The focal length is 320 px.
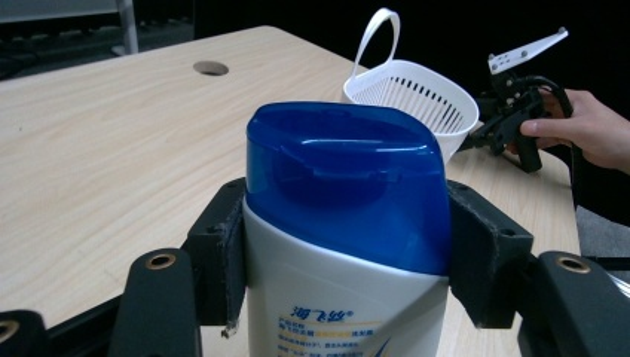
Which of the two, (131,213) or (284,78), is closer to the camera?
(131,213)

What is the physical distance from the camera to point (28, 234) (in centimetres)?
22.4

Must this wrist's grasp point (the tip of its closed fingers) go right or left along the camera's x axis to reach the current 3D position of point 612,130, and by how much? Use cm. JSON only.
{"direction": "right", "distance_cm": 33.2}

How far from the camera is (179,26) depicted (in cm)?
214.4

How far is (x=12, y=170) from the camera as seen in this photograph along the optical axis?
259 mm

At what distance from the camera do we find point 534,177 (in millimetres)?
452

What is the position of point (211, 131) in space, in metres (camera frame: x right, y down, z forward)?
(-0.114, -0.052, 0.355)

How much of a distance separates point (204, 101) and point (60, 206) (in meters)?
0.198

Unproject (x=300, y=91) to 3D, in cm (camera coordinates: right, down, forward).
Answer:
(-2.1, -12.8, 47.2)

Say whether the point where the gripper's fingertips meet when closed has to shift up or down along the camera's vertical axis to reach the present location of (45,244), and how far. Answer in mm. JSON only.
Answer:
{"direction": "down", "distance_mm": 38}

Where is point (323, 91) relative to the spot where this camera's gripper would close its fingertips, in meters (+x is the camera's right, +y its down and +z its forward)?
(0.002, -0.140, 0.376)

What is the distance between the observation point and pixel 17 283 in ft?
0.656

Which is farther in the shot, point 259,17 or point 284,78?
point 259,17

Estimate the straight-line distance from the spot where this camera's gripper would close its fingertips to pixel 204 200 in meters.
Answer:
0.201

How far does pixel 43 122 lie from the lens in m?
0.305

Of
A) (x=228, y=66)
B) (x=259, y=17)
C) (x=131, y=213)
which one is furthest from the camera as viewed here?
(x=259, y=17)

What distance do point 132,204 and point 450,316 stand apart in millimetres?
273

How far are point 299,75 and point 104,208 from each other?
1.140 ft

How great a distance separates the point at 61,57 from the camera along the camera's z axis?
5.223 ft

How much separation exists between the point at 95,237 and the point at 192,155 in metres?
0.116

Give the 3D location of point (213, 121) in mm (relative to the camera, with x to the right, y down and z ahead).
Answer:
(-117, -66, 369)

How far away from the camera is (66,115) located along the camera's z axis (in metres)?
0.320

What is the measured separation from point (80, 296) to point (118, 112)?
212mm

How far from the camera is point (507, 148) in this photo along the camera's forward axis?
1.487 ft

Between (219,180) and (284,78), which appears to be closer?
(219,180)

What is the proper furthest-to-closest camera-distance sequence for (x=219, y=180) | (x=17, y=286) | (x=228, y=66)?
1. (x=228, y=66)
2. (x=219, y=180)
3. (x=17, y=286)

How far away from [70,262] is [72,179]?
83 mm
